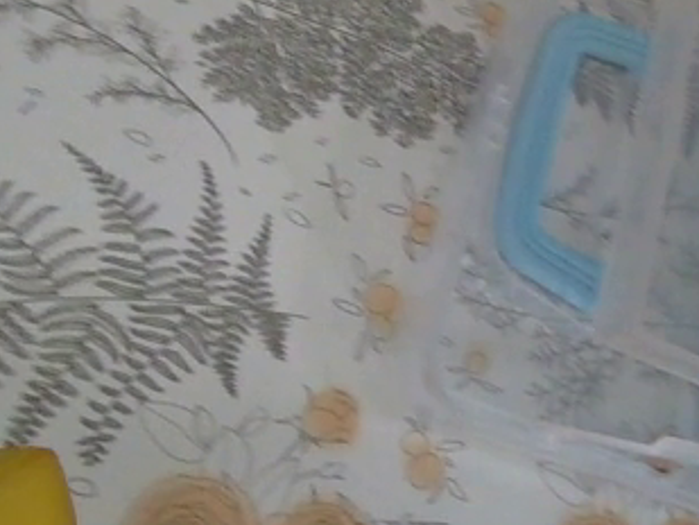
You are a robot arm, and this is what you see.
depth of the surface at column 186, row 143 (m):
0.31
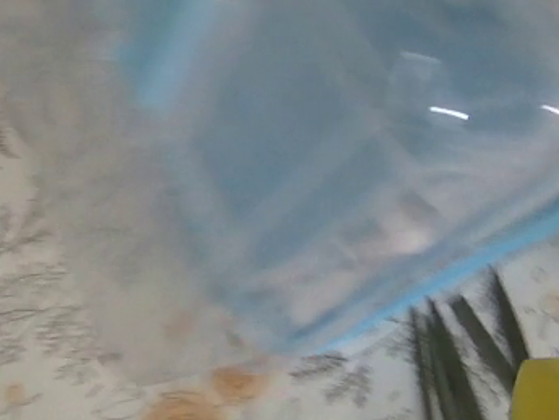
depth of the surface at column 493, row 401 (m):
0.28
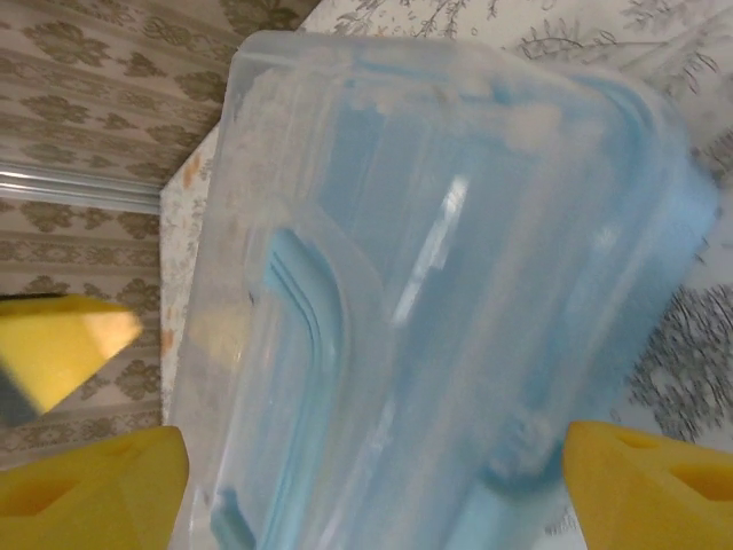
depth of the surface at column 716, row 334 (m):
0.15
